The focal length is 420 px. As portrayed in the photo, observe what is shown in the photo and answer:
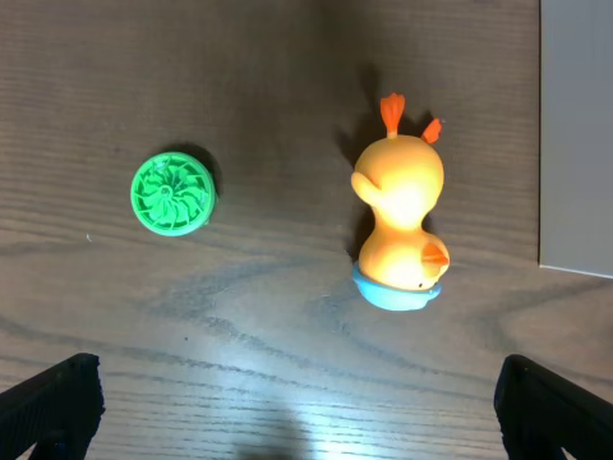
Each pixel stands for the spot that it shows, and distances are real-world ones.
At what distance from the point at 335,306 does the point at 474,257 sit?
0.330ft

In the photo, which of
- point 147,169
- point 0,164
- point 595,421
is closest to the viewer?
point 595,421

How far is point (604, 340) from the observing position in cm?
29.0

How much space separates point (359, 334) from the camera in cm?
28.3

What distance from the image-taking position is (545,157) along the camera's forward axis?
283 mm

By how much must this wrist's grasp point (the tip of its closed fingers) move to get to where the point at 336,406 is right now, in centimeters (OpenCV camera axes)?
(2.4, 8.7, 18.8)

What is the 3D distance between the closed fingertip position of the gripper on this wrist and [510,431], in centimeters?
4.9

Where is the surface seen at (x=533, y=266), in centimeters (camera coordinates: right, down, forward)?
(15.5, 2.5, 28.8)

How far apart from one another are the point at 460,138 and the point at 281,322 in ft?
0.573

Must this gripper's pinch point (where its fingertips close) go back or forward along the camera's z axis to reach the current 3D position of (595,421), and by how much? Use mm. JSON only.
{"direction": "back", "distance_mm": 29}

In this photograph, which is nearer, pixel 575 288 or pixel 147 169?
pixel 147 169

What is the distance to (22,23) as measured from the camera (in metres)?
0.273

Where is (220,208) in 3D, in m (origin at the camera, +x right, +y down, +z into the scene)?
(-0.058, -0.014, 0.279)

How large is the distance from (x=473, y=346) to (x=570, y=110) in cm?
16.4

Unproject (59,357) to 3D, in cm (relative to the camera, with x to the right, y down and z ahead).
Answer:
(-16.9, 8.7, 27.5)

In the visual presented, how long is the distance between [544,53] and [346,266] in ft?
0.649

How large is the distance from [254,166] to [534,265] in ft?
0.665

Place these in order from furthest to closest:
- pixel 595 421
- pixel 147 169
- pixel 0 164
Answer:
pixel 0 164
pixel 147 169
pixel 595 421

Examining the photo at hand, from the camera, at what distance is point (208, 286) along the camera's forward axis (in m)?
0.279

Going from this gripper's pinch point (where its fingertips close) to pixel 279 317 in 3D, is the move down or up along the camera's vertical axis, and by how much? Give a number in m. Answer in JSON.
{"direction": "down", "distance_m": 0.025}

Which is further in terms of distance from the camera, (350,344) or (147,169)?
(350,344)

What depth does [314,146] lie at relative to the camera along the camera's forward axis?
28.2 centimetres

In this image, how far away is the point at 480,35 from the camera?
0.286 m

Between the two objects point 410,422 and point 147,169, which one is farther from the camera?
point 410,422

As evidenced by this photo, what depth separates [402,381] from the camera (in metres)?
0.284

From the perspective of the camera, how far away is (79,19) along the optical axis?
0.275 metres

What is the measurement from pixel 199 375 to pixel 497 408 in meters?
0.223
